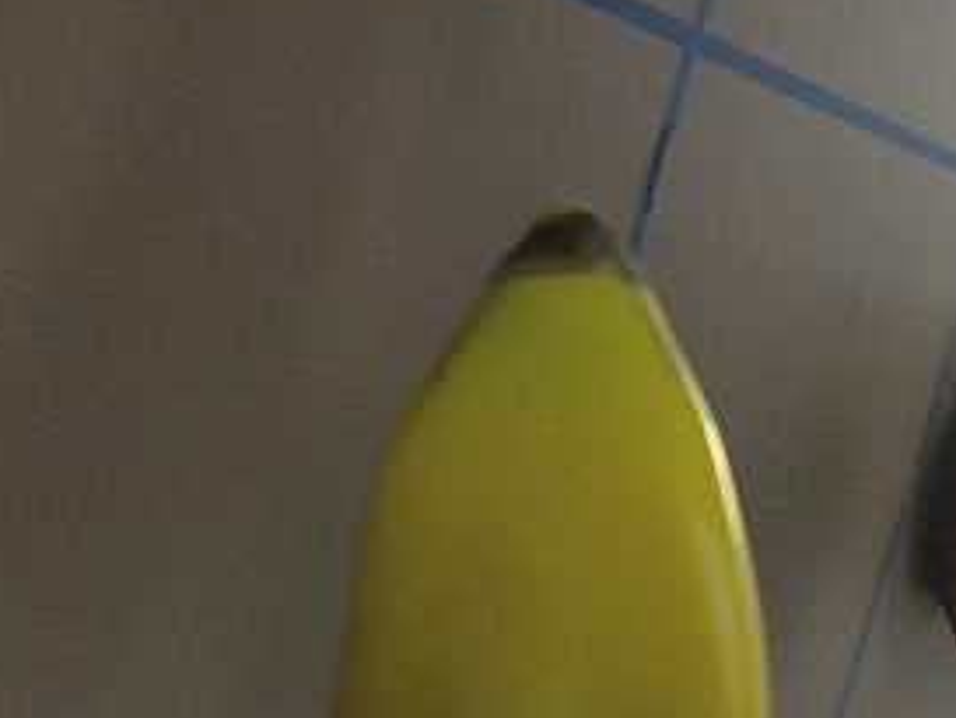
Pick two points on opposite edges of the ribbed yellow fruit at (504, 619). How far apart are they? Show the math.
Actual size ≈ 3.4 cm
Edges: (351, 619), (758, 619)
Apparent size = 758 − 351 = 407 px
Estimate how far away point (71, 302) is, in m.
0.469
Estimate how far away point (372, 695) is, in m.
0.131
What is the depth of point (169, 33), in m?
0.470
